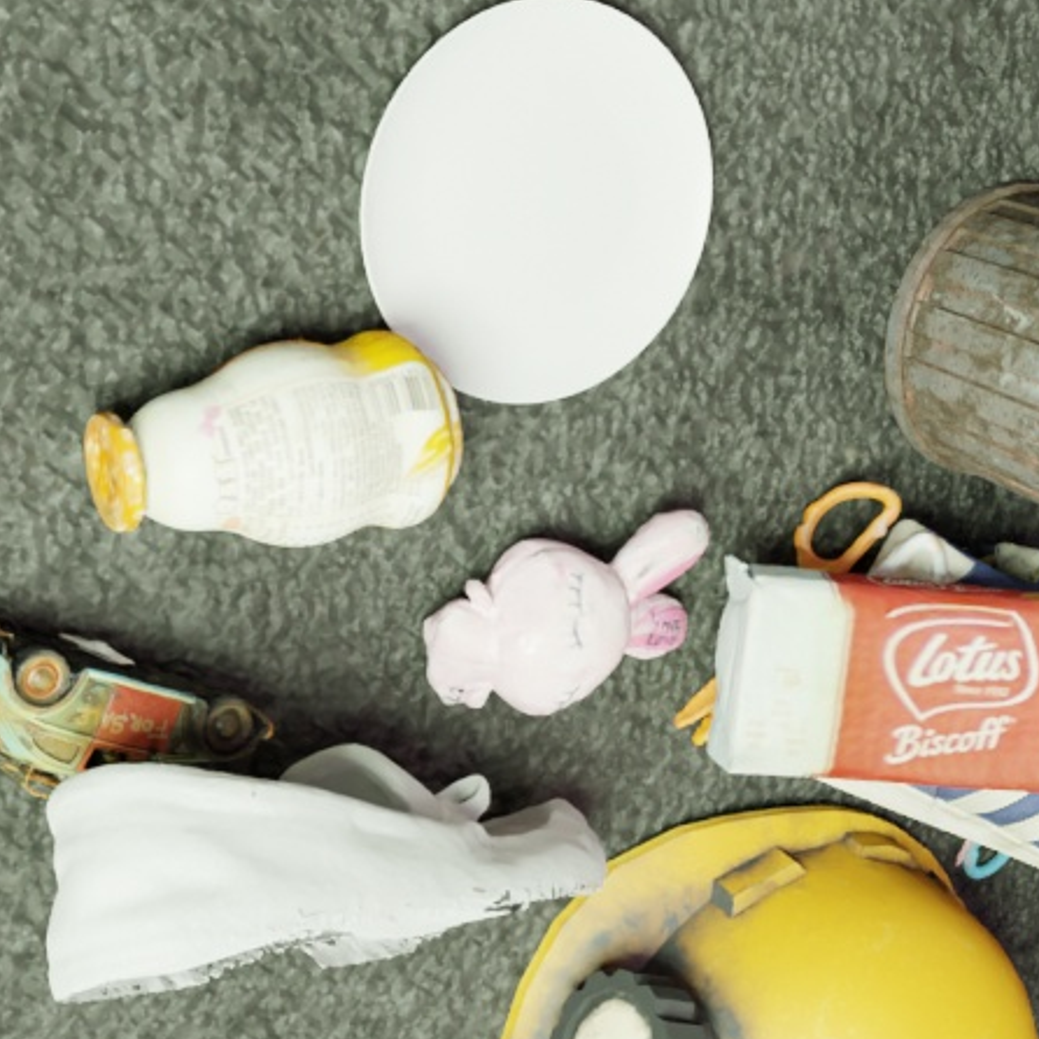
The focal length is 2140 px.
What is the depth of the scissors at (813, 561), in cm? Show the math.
Edges: (883, 483), (673, 725)
Actual size across the view ≈ 12.4 cm
Size in pixels = √((883 - 673)² + (725 - 483)²) = 320 px
Distance = focal length · actual size / size in pixels = 2140 · 12.4 / 320 = 82.9 cm
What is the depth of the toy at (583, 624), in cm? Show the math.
Edges: (426, 660), (686, 610)
Actual size across the view ≈ 9.4 cm
Size in pixels = √((686 - 426)² + (660 - 610)²) = 265 px
Distance = focal length · actual size / size in pixels = 2140 · 9.4 / 265 = 75.9 cm
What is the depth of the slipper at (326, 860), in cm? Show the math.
Edges: (50, 905), (601, 838)
Actual size across the view ≈ 17.9 cm
Size in pixels = √((601 - 50)² + (905 - 838)²) = 555 px
Distance = focal length · actual size / size in pixels = 2140 · 17.9 / 555 = 69.0 cm
